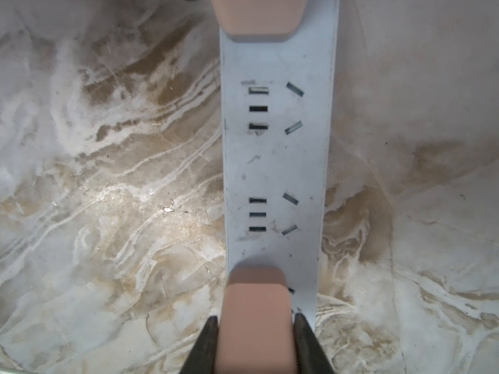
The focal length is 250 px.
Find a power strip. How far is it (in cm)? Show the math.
Location: (277, 75)
Edges: (223, 140), (328, 147)
Size in the image = √((328 − 223)² + (147 − 140)²) = 105 px
Actual size ≈ 4.3 cm
Distance = focal length × actual size / size in the image = 250 × 4.3 / 105 = 10.2 cm
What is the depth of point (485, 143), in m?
0.131
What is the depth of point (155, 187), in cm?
13.3
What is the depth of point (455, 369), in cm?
16.8
